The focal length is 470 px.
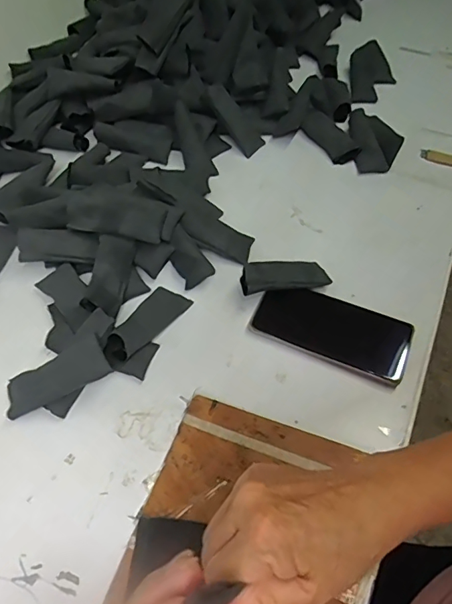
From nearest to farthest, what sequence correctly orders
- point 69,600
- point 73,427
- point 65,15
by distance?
point 69,600 → point 73,427 → point 65,15

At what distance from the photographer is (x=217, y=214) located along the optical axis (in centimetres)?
58.8

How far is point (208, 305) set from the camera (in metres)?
0.523

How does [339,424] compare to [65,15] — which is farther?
[65,15]

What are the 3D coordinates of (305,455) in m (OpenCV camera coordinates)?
(0.071, 0.136, 0.414)

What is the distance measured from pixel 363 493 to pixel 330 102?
0.615 metres

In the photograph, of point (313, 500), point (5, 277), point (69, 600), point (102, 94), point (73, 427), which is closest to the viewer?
point (313, 500)

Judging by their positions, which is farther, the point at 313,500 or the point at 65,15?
the point at 65,15

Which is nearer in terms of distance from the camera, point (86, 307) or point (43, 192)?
point (86, 307)

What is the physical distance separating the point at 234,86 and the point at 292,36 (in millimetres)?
189

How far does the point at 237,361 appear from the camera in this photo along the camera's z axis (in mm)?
482

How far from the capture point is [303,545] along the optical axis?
223 millimetres

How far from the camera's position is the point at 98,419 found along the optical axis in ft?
1.450

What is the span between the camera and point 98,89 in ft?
2.134

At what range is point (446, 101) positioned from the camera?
0.758 metres

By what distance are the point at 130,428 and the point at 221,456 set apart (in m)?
0.091

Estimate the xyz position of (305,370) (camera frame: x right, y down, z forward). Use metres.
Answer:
(0.080, 0.069, 0.474)

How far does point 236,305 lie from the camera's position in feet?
1.712

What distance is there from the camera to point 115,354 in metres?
0.463

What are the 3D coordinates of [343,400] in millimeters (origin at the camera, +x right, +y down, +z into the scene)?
(115, 96, 457)

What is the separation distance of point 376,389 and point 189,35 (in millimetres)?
535

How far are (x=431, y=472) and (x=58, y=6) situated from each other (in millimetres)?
889

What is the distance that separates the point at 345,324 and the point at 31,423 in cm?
33.1
